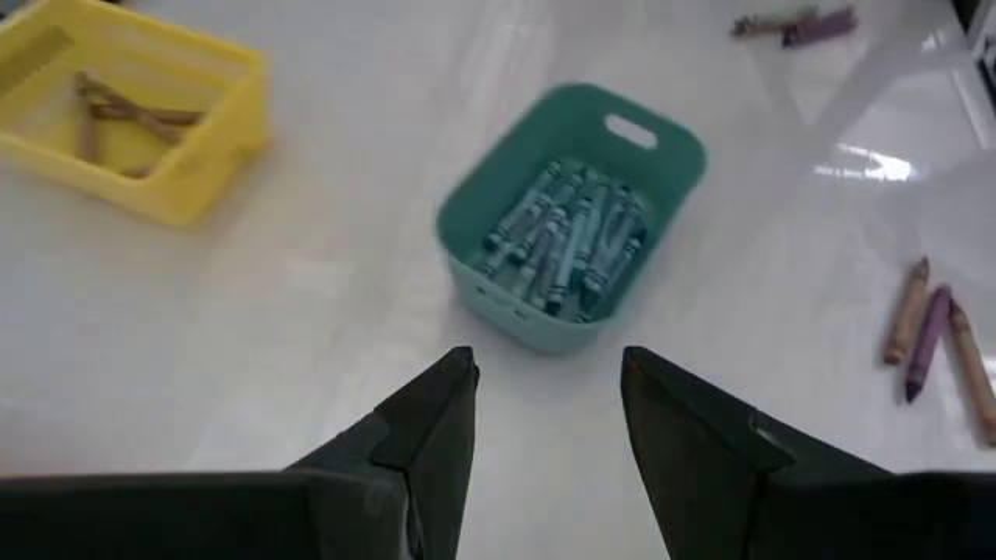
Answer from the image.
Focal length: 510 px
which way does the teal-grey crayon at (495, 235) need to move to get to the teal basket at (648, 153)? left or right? Right
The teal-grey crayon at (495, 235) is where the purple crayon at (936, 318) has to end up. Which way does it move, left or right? Left
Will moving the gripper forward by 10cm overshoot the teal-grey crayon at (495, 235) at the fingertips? No
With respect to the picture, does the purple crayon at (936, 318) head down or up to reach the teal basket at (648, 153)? Up
